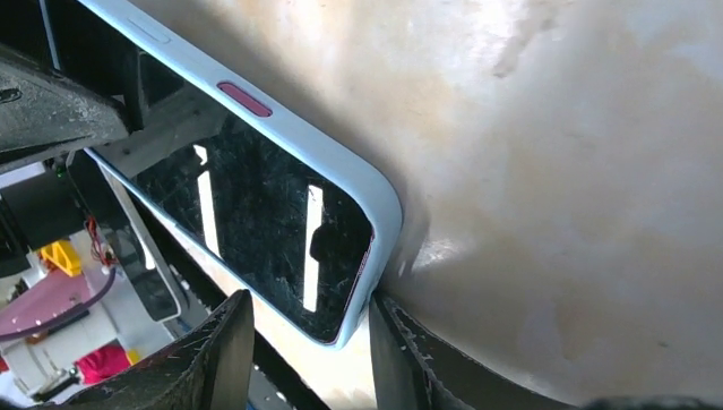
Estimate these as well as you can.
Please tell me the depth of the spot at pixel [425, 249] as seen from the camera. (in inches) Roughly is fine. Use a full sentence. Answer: The range from the camera to the spot at pixel [425, 249] is 5 in.
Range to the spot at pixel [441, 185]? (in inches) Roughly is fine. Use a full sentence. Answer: The spot at pixel [441, 185] sits 4 in from the camera.
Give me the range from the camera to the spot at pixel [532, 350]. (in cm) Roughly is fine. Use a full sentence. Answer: The spot at pixel [532, 350] lies at roughly 11 cm from the camera.
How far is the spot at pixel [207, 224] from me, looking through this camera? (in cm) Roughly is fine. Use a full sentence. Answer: The camera is separated from the spot at pixel [207, 224] by 18 cm.
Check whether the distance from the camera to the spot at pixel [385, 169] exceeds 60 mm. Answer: yes
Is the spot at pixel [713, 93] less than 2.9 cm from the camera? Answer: no
